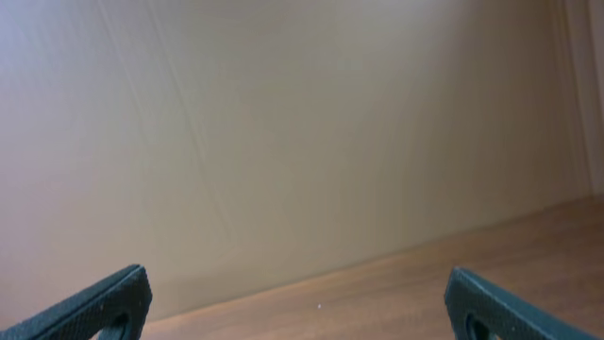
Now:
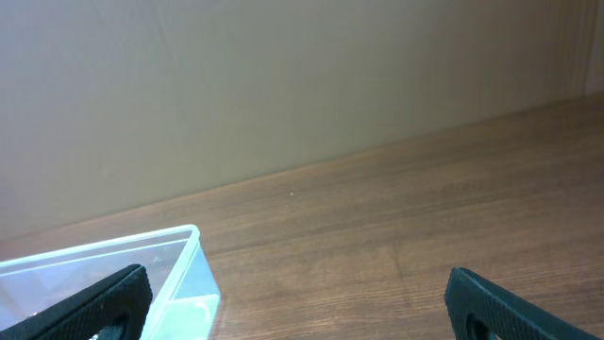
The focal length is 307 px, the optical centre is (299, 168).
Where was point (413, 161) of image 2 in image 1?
[436, 268]
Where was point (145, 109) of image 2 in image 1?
[181, 224]
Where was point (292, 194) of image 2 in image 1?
[319, 306]
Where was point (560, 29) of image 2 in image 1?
[553, 140]
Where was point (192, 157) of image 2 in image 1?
[222, 267]
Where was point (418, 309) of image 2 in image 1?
out of view
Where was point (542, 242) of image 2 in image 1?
out of view
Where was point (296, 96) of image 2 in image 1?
[318, 208]
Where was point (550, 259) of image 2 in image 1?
out of view
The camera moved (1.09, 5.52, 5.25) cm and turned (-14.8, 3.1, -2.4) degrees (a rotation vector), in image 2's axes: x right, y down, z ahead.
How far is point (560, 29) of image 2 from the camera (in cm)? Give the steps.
In image 1: (553, 140)
Lens distortion: small
Without the rotation = (553, 140) rotated by (14.8, -3.1, 2.4) degrees = (541, 70)
Shift in y = 70 - 29 = 41 px
Pixels from centre = 70 - 168 = -98 px
Depth = (focal length * move down - pixels from centre * move ahead) / shift = (307 * 5.52 - (-98) * 5.25) / 41 = (1694.64 - (-514.5)) / 41 = 2209.14 / 41 = 53.9 cm
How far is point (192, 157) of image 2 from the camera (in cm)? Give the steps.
In image 1: (222, 267)
Lens distortion: small
Without the rotation = (222, 267) rotated by (14.8, -3.1, 2.4) degrees = (206, 182)
Shift in y = 182 - 157 = 25 px
Pixels from centre = 182 - 168 = 14 px
Depth = (focal length * move down - pixels from centre * move ahead) / shift = (307 * 5.52 - 14 * 5.25) / 25 = (1694.64 - 73.5) / 25 = 1621.14 / 25 = 64.8 cm
